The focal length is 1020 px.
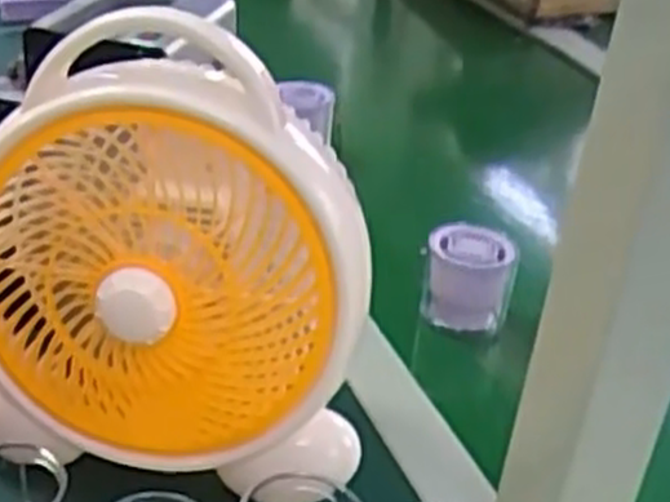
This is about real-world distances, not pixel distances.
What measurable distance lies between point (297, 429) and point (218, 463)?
0.159 feet

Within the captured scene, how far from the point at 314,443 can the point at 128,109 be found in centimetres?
20.1

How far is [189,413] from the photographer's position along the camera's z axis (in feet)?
1.714

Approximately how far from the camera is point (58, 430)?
53.8 cm

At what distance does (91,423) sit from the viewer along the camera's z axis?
53.7 centimetres

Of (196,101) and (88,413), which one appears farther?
(88,413)

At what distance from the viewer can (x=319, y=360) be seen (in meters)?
0.500

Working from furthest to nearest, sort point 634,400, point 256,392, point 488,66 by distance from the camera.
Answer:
point 488,66
point 256,392
point 634,400

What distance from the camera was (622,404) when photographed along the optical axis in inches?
17.92

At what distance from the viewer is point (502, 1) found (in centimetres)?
127.1

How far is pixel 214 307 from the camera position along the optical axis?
1.615 feet

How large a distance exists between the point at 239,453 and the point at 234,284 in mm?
101

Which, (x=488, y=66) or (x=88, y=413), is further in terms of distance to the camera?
(x=488, y=66)

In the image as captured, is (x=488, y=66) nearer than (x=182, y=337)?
No

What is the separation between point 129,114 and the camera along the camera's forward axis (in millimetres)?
458

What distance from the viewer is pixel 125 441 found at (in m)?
0.539

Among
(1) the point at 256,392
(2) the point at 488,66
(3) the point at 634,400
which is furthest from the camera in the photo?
(2) the point at 488,66

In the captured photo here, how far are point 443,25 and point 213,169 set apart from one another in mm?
982

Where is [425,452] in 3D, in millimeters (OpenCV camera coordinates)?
(51, 118, 611)

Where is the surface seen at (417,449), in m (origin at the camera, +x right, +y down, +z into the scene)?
(0.047, 0.118, 0.614)

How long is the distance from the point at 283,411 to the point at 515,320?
24.6cm

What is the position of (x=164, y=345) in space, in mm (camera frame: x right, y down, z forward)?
(-85, 47, 500)

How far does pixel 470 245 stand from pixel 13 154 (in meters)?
0.340
